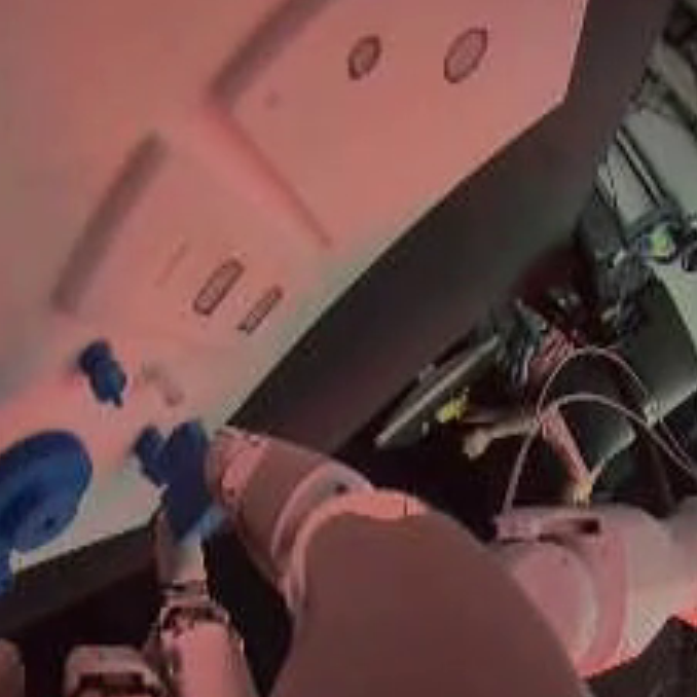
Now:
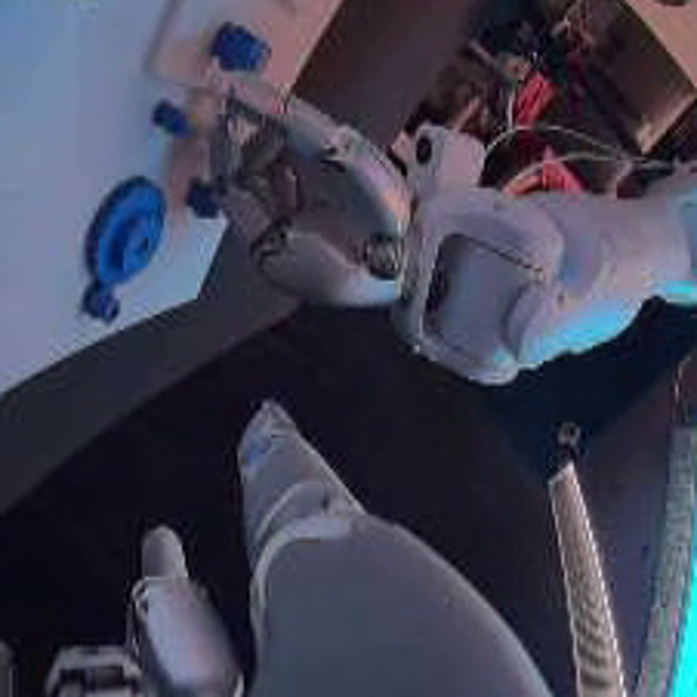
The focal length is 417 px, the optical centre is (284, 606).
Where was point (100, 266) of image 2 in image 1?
out of view
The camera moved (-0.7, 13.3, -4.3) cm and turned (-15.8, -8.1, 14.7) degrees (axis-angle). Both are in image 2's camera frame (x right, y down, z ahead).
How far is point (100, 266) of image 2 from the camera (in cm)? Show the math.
Match in image 1: out of view, so can't triangulate
Estimated depth ≈ 21.3 cm
